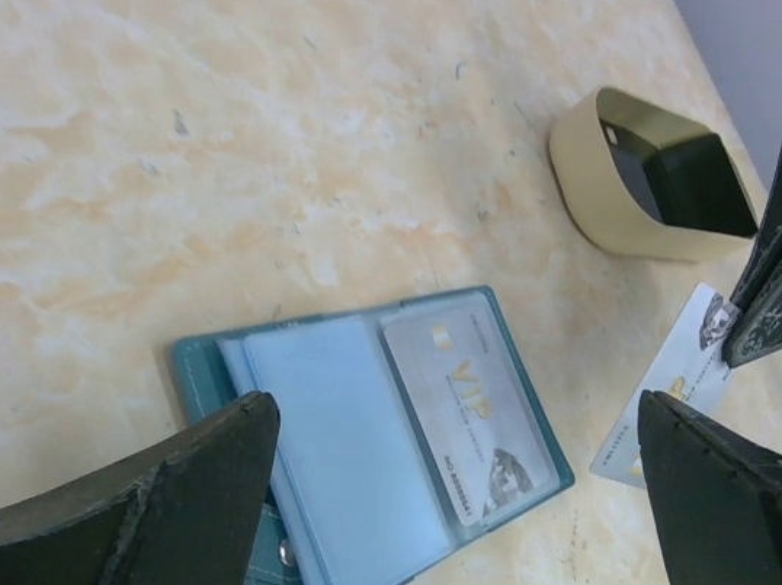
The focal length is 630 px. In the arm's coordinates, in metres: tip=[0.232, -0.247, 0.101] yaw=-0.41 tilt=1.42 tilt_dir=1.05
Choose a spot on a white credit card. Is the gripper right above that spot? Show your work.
White credit card: pixel (446, 344)
Where the gripper would land: (305, 480)
Gap right in the image ≈ 0.058 m
Gap up in the image ≈ 0.070 m
Image right, in the arm's axes = (cos(yaw), sin(yaw)) = (cos(-0.41), sin(-0.41)) = (0.917, -0.399)
Image up, in the arm's axes = (-sin(yaw), cos(yaw)) = (0.399, 0.917)
Move = gap right · image right + gap up · image up = 0.058 · (0.917, -0.399) + 0.070 · (0.399, 0.917) = (0.081, 0.041) m
Goal = tip + move = (0.232, -0.247) + (0.081, 0.041) = (0.313, -0.206) m
Length of the move = √(0.081² + 0.041²) = 0.091 m
Lined up (within 0.02 m)? 0.091 ≥ 0.02, so no
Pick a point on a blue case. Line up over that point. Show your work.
Blue case: pixel (327, 341)
Where the gripper would land: (305, 480)
Gap right in the image ≈ 0.002 m
Gap up in the image ≈ 0.052 m
Image right, in the arm's axes = (cos(yaw), sin(yaw)) = (cos(-0.41), sin(-0.41)) = (0.917, -0.399)
Image up, in the arm's axes = (-sin(yaw), cos(yaw)) = (0.399, 0.917)
Move = gap right · image right + gap up · image up = 0.002 · (0.917, -0.399) + 0.052 · (0.399, 0.917) = (0.023, 0.047) m
Goal = tip + move = (0.232, -0.247) + (0.023, 0.047) = (0.255, -0.200) m
Length of the move = √(0.023² + 0.047²) = 0.052 m
Lined up to begin with (within 0.02 m)? 0.052 ≥ 0.02, so no
